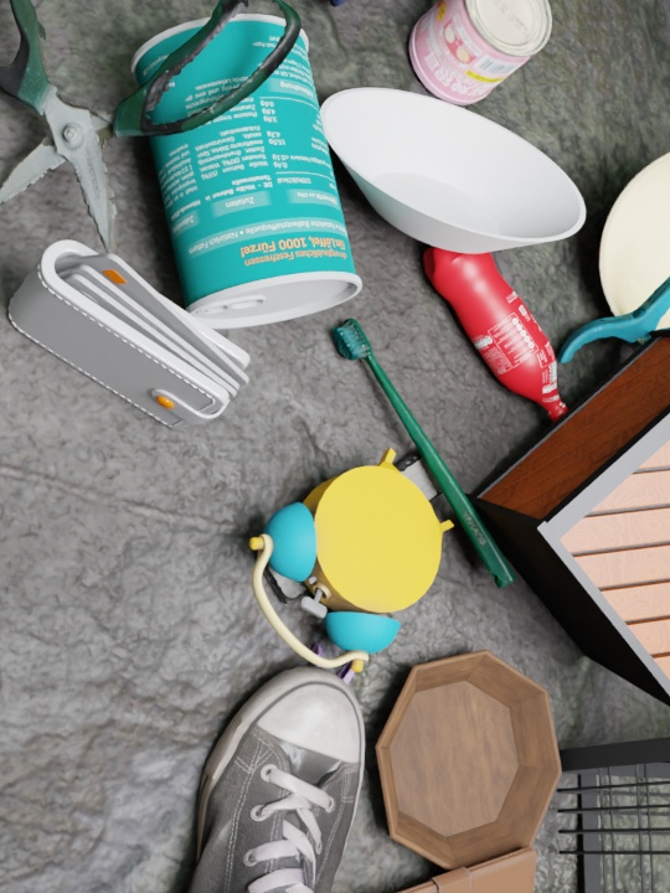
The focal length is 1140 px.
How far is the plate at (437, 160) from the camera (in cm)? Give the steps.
Endpoints: (320, 106), (575, 233)
Physical size ≈ 17.7 cm
Apparent size = √((575 - 320)² + (233 - 106)²) = 285 px
Depth = focal length × physical size / apparent size = 1140 × 17.7 / 285 = 70.8 cm
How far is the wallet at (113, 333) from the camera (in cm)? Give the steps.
Endpoints: (26, 275), (226, 408)
Physical size ≈ 12.2 cm
Apparent size = √((226 - 26)² + (408 - 275)²) = 240 px
Depth = focal length × physical size / apparent size = 1140 × 12.2 / 240 = 58.0 cm
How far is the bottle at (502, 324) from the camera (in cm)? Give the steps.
Endpoints: (439, 248), (555, 420)
Physical size ≈ 13.5 cm
Apparent size = √((555 - 439)² + (420 - 248)²) = 207 px
Depth = focal length × physical size / apparent size = 1140 × 13.5 / 207 = 74.3 cm
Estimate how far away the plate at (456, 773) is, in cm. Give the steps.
Endpoints: (468, 652), (468, 866)
Physical size ≈ 12.9 cm
Apparent size = 866 - 652 = 214 px
Depth = focal length × physical size / apparent size = 1140 × 12.9 / 214 = 68.7 cm
